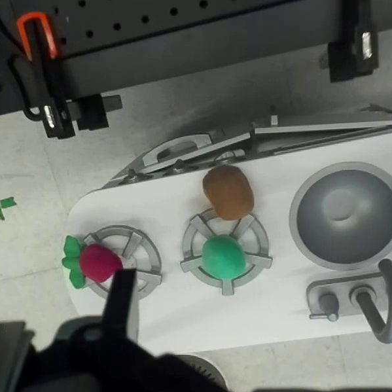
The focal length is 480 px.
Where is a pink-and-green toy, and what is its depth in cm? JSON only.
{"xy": [99, 262], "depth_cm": 72.3}
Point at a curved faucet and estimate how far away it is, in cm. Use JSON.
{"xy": [374, 313], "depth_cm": 63.6}
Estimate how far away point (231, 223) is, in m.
0.710
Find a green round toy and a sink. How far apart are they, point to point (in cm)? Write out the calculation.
Green round toy: pixel (224, 258), depth: about 65.3 cm
Sink: pixel (297, 215), depth: about 69.3 cm
Gap in the image plane: about 12.4 cm
Depth gap = 69.3 - 65.3 = 4.0 cm
Total distance = sqrt(gap in the image plane^2 + depth gap^2) = sqrt(12.4^2 + 4.0^2) = 13.0 cm
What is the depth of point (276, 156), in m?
0.678
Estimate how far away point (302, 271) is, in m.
0.723
